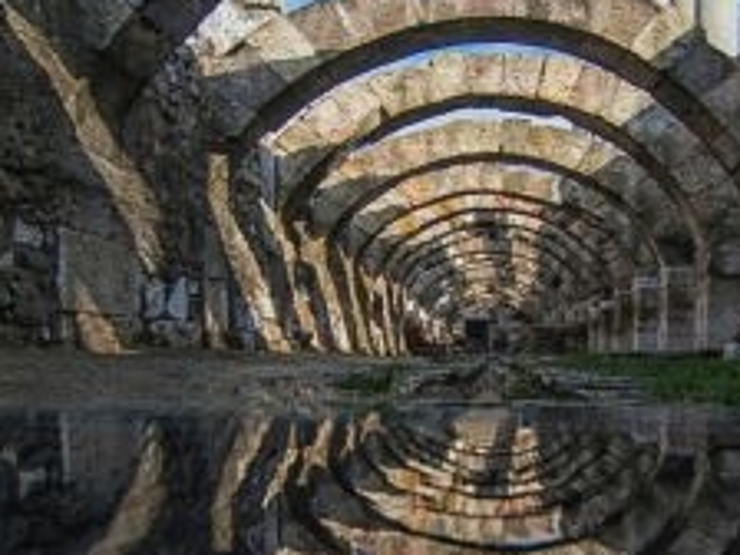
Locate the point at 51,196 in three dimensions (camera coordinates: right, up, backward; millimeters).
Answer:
(-2109, 525, -7546)

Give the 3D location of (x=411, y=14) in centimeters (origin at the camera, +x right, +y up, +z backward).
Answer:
(45, 262, -1111)

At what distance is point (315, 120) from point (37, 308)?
25.2ft

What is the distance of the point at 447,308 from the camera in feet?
142

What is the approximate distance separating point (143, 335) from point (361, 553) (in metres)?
7.74

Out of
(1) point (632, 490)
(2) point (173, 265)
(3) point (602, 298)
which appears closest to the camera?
(1) point (632, 490)

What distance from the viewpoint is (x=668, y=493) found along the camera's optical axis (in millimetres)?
2055

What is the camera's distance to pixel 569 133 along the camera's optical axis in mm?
17099

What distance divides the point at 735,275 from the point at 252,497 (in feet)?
42.5

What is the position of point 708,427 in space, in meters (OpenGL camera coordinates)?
(1.07, -0.47, -3.32)

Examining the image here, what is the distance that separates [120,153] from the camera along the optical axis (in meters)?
8.68

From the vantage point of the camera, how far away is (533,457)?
2.67 metres

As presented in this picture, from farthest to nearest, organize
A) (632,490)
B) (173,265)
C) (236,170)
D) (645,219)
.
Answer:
(645,219) > (236,170) > (173,265) > (632,490)

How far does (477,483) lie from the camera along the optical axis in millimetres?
2231

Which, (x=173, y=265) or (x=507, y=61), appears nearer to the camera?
(x=173, y=265)

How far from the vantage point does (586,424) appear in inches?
139

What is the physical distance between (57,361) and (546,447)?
3846 millimetres

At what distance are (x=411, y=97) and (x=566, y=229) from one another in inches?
383

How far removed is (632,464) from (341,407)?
1.76 meters

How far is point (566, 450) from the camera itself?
9.15 feet

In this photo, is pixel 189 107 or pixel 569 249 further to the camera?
pixel 569 249

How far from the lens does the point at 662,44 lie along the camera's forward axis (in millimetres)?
10734

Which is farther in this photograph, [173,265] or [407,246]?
[407,246]
